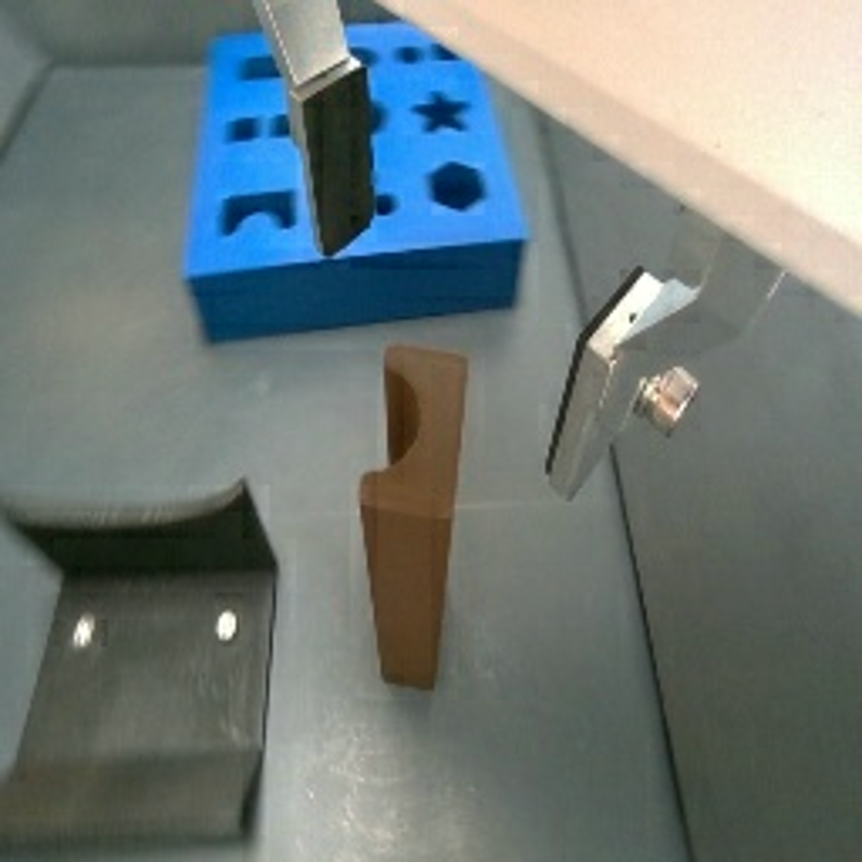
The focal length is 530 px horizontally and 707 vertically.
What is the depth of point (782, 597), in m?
0.240
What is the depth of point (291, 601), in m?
0.297
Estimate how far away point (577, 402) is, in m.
0.118
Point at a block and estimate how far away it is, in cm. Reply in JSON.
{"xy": [409, 506], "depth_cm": 15.4}
